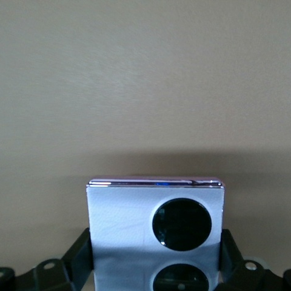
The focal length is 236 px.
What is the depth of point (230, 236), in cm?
13.9
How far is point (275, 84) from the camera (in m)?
0.175
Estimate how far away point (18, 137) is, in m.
0.171
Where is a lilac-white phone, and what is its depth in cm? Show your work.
Pixel: (156, 233)
Endpoints: (90, 234), (220, 234)
Span in pixels = 220 - 90 = 130 px
Physical span ≈ 7.0 cm
Distance from the camera = focal length * physical span / span in pixels = 236 * 7.0 / 130 = 12.7 cm
